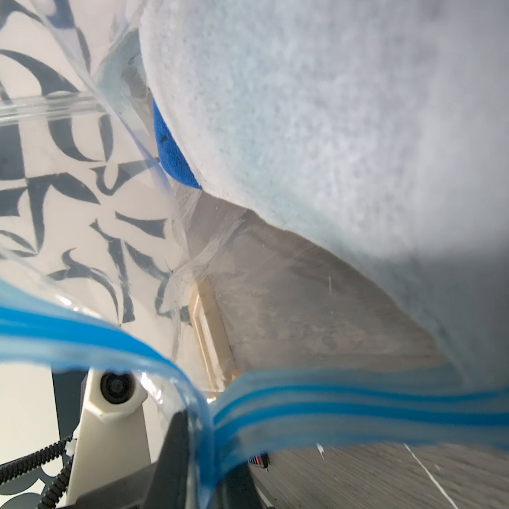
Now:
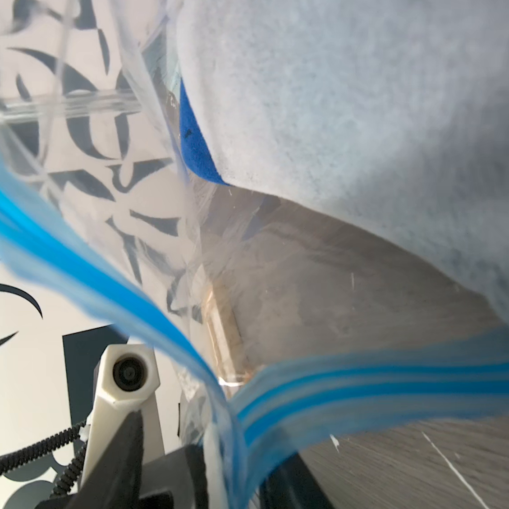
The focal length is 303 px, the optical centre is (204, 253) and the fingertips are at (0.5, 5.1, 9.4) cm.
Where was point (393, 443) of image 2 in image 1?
[375, 452]
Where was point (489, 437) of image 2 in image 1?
[468, 449]
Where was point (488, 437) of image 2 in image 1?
[468, 450]
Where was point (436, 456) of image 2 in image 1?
[417, 467]
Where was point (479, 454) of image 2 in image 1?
[459, 467]
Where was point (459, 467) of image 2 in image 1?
[440, 480]
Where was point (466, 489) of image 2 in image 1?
[448, 503]
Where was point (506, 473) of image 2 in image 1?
[486, 487]
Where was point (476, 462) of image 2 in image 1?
[456, 475]
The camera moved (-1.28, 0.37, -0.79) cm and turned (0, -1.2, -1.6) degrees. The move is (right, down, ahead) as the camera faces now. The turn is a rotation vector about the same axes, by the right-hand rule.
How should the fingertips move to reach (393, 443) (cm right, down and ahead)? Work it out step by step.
Match in image 1: (375, 452)
Lens distortion: small
Corrected for the turn = (375, 452) rotated by (0, 1.2, 1.6) degrees = (378, 459)
Shift in y = 459 - 443 = 16 px
Pixels from centre = 459 - 253 = 206 px
Depth = (focal length * move down - pixels from centre * move ahead) / shift = (303 * 0.37 - 206 * (-0.79)) / 16 = (112.11 - (-162.74)) / 16 = 274.85 / 16 = 17.2 cm
Right of the camera ≈ 10.8 cm
Down from the camera ≈ 10.1 cm
Offset = (right, down, depth) - fingertips = (10.8, 10.1, 17.2) - (0.5, 5.1, 9.4) = (10.3, 5.0, 7.8) cm
Would the fingertips close on that exact spot? no
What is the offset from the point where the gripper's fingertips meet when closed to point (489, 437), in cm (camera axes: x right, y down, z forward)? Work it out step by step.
Match in image 1: (468, 449)
Lens distortion: small
Corrected for the turn = (468, 449) rotated by (0, 1.2, 1.6) degrees = (474, 460)
Shift in y = 460 - 437 = 23 px
Pixels from centre = 460 - 253 = 207 px
Depth = (focal length * move down - pixels from centre * move ahead) / shift = (303 * 0.37 - 207 * (-0.79)) / 23 = (112.11 - (-163.53)) / 23 = 275.64 / 23 = 12.0 cm
Right of the camera ≈ 11.4 cm
Down from the camera ≈ 6.8 cm
Offset = (right, down, depth) - fingertips = (11.4, 6.8, 12.0) - (0.5, 5.1, 9.4) = (10.9, 1.7, 2.6) cm
Would the fingertips close on that exact spot? no
